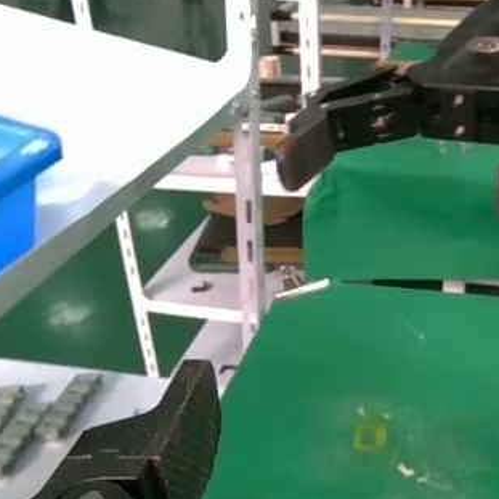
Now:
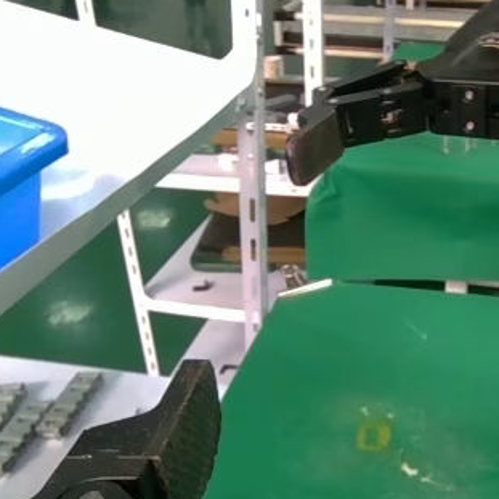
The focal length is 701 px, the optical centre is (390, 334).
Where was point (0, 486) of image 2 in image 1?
[0, 489]
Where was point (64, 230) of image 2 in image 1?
[63, 232]
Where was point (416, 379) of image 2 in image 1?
[413, 379]
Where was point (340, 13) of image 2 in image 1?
[337, 13]
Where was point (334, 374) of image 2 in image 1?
[331, 375]
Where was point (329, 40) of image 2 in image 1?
[326, 40]
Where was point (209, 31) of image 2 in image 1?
[207, 30]
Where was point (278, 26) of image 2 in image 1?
[275, 26]
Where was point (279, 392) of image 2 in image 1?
[277, 393]
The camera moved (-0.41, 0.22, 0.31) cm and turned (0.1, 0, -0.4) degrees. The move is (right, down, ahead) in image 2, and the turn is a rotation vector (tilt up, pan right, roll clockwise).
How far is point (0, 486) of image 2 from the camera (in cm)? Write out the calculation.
Match in image 1: (0, 489)
Lens distortion: small
Corrected for the turn = (0, 489) rotated by (-0.1, 0, 0.4) degrees = (-1, 488)
Disparity in y = 488 − 486 = 2 px, too small to triangulate
Depth ≈ 75.0 cm
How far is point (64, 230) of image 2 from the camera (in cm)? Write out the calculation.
Match in image 1: (63, 232)
Lens distortion: small
Corrected for the turn = (63, 232) rotated by (-0.1, 0, 0.4) degrees = (64, 231)
Disparity in y = 231 − 230 = 1 px, too small to triangulate
Depth ≈ 40.0 cm
